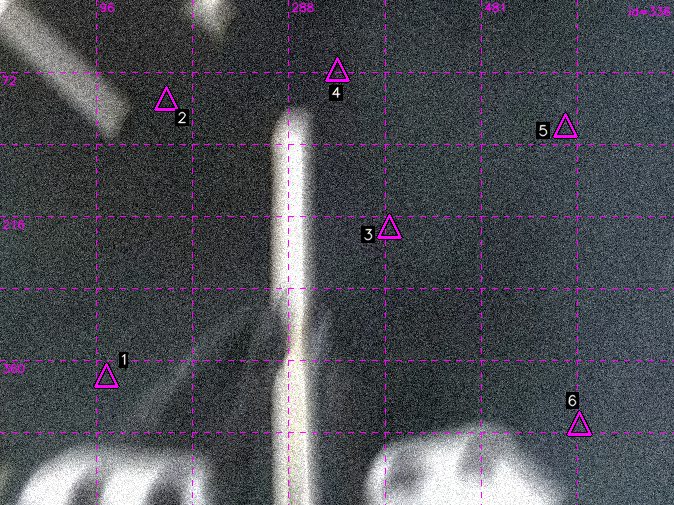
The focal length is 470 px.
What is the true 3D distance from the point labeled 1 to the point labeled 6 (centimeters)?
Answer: 23.5
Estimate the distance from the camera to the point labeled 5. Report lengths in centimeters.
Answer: 22.4
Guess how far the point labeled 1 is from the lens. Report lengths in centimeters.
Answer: 18.4
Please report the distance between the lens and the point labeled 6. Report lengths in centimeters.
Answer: 25.8
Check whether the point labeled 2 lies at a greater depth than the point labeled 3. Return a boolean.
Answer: False
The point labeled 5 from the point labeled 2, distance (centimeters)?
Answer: 17.6
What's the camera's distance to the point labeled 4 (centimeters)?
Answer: 19.2
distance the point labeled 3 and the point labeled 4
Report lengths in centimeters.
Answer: 6.8
